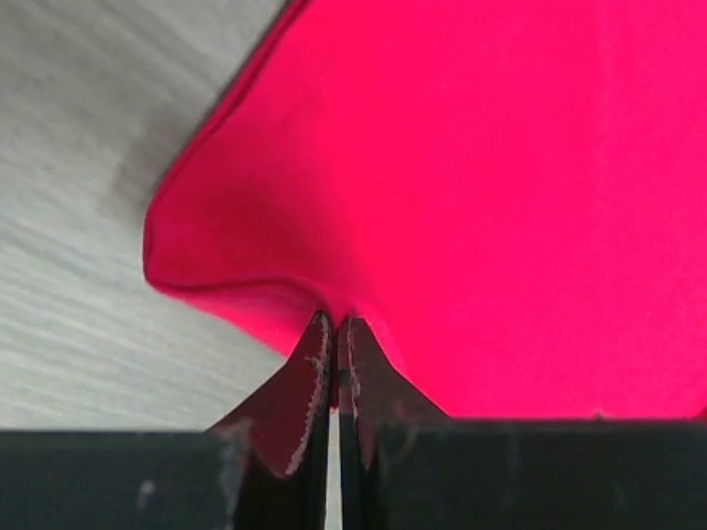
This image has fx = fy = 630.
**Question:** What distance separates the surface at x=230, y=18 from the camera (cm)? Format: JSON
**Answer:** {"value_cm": 16.5}

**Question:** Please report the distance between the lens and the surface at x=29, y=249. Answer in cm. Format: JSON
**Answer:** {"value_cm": 17.0}

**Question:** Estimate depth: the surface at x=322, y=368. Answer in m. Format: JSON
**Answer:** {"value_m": 0.110}

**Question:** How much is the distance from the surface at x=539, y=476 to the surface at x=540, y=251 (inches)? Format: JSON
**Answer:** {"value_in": 9.9}

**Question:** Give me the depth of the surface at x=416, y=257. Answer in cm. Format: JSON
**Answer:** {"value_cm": 24.1}

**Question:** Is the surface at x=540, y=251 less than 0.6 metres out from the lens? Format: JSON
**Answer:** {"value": true}

